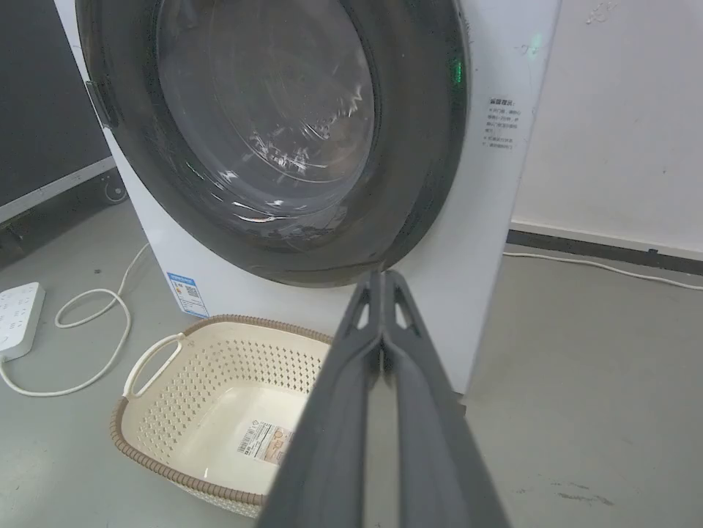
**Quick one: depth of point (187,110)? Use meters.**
0.505

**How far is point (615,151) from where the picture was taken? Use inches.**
29.9

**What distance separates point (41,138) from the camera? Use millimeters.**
1012

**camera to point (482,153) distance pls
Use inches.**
14.1

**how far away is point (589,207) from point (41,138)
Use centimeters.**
148.0

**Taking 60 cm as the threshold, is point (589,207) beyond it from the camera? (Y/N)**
Y.

